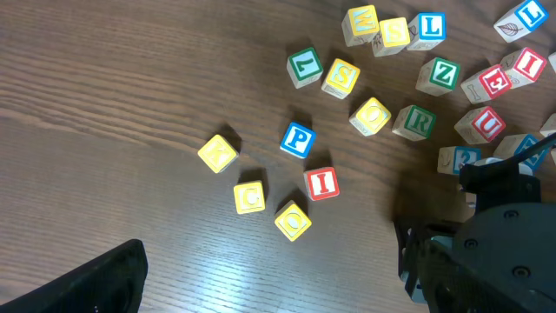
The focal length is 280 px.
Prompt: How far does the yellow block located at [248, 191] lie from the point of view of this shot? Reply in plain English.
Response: The camera sees the yellow block located at [248, 191] at a depth of 30 centimeters.

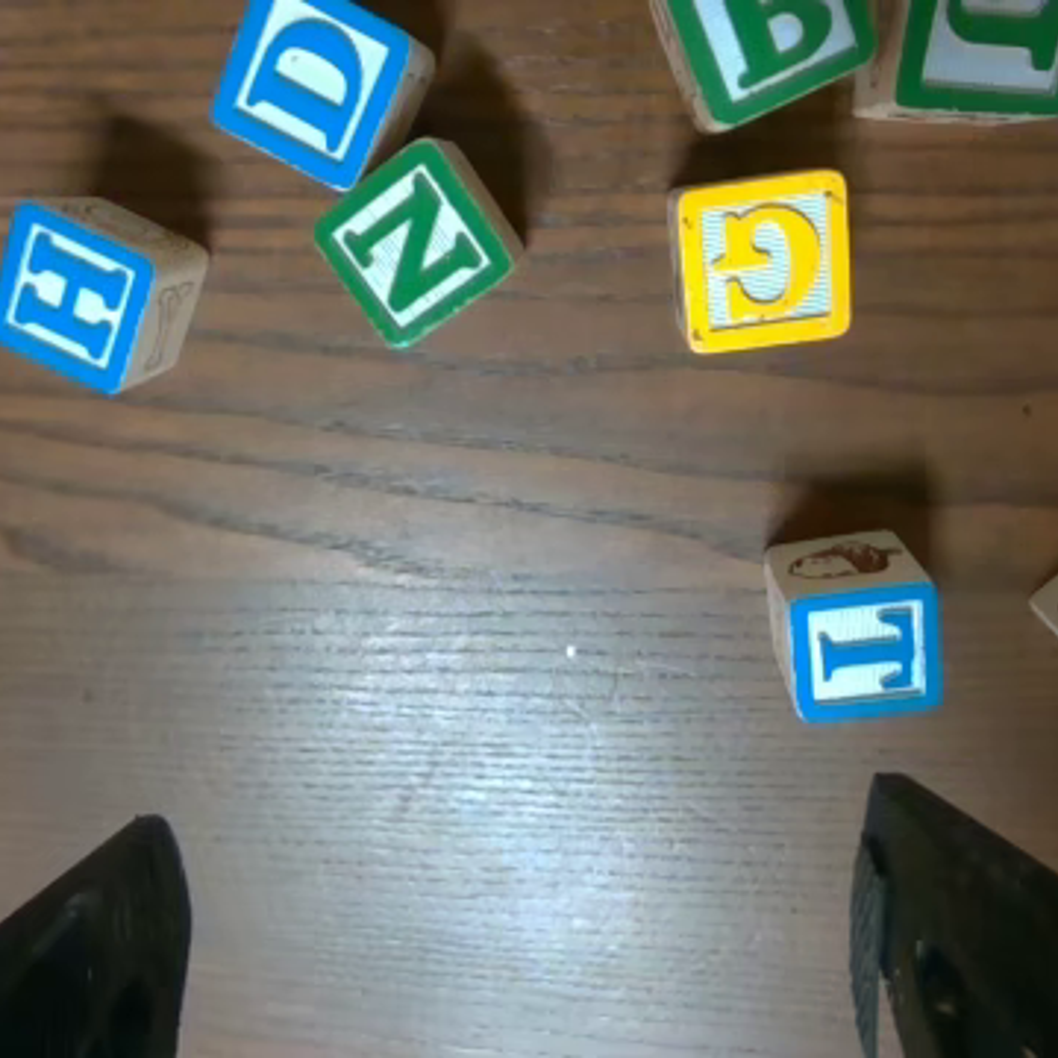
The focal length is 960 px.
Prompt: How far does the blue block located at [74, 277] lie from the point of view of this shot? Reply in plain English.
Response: The camera sees the blue block located at [74, 277] at a depth of 19 centimeters.

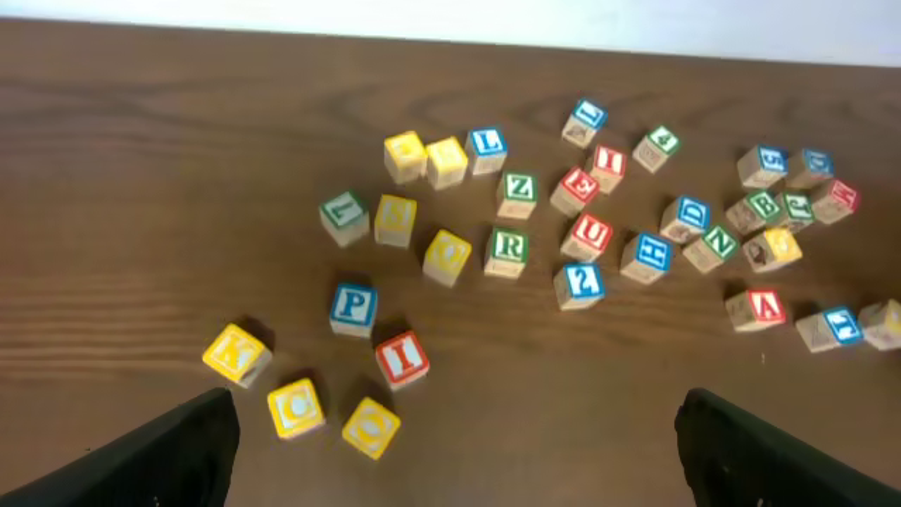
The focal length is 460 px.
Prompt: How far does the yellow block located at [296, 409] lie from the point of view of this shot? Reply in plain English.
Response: The camera sees the yellow block located at [296, 409] at a depth of 30 centimeters.

